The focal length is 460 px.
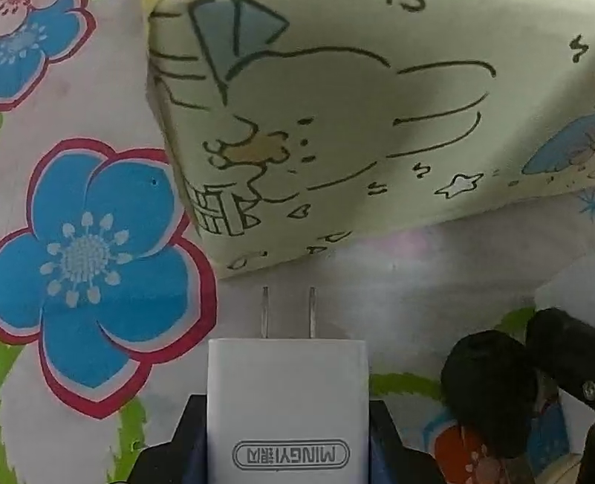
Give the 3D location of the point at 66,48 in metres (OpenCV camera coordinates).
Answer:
(-0.101, -0.089, 0.172)

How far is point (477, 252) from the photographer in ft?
0.466

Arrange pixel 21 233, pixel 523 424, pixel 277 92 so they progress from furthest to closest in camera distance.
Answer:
pixel 21 233, pixel 523 424, pixel 277 92

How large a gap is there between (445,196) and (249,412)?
7.3 cm

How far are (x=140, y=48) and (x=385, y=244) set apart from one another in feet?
0.417

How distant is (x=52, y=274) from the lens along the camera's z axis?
133 mm

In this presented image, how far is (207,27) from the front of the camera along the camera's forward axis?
49 mm

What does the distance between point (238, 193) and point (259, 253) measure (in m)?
0.035

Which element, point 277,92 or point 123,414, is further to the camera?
point 123,414

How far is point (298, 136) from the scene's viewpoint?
0.074 metres

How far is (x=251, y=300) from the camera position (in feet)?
0.436

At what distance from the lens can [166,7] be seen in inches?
1.83

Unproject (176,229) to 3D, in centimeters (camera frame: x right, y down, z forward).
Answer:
(-3.8, -0.4, 14.0)

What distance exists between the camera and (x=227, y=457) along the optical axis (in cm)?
9.4

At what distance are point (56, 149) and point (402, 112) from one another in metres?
0.133

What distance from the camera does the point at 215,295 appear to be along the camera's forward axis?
133mm

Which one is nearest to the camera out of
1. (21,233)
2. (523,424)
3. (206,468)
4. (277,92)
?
(277,92)

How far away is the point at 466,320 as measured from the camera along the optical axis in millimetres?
133

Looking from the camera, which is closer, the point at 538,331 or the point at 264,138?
the point at 264,138

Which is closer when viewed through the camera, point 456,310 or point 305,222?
point 305,222

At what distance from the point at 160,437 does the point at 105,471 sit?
0.068 feet

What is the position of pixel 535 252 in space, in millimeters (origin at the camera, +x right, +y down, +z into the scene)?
(82, 2, 143)

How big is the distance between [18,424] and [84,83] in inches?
5.16
